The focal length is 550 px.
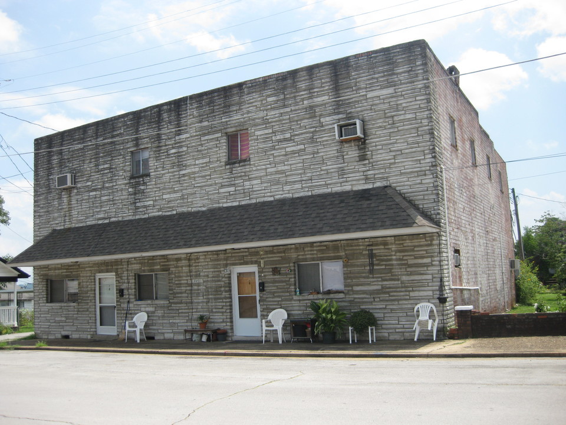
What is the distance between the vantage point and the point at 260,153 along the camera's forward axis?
16.4 meters

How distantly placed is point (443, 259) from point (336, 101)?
17.2ft

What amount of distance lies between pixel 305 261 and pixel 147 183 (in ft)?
22.4

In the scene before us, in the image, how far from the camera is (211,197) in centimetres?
1725

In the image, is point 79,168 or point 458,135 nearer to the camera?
point 458,135

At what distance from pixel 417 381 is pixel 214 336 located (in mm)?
8882

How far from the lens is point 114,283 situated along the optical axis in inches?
749

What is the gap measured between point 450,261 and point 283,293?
15.0 ft

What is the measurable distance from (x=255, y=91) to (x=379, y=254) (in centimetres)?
641

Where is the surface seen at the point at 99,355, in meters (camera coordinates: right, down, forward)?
(-5.05, 3.92, 15.06)

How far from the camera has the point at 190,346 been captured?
1530 centimetres

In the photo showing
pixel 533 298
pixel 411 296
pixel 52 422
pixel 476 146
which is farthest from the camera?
pixel 533 298

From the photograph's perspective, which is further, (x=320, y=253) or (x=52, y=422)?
(x=320, y=253)

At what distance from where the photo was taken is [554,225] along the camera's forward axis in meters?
41.7

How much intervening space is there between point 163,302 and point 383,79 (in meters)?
9.58

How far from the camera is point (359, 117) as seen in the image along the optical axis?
14906 mm

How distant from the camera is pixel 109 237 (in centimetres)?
1847

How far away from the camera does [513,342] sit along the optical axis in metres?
12.0

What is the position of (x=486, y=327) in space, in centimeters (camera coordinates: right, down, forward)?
(493, 278, 1323)

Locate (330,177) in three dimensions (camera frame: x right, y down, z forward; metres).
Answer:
(1.32, -0.98, 15.20)

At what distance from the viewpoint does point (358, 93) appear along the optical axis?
1500 cm

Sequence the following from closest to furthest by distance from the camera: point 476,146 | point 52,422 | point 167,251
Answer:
point 52,422
point 167,251
point 476,146

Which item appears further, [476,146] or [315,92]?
[476,146]
